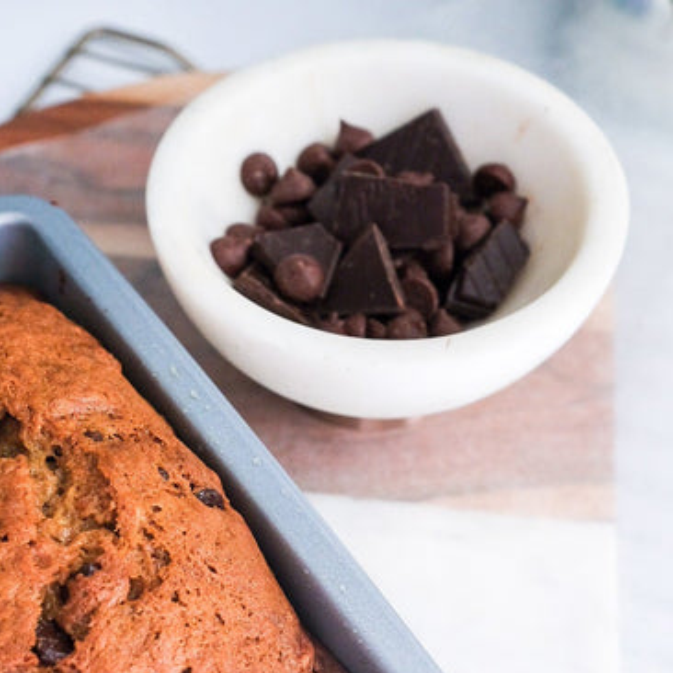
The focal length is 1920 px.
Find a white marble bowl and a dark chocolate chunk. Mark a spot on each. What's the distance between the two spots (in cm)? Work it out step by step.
White marble bowl: pixel (383, 103), depth ~ 45.4 cm
Dark chocolate chunk: pixel (390, 210), depth ~ 42.4 cm
Offset in the image plane ~ 3.0 cm
Depth offset = 45.4 - 42.4 = 3.0 cm
Distance = sqrt(offset in the image plane**2 + depth offset**2) = sqrt(3.0**2 + 3.0**2) = 4.2 cm
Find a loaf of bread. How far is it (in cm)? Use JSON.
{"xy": [50, 587], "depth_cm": 35.7}
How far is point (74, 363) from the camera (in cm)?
38.1
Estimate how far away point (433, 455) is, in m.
0.442
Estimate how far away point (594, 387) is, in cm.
45.2
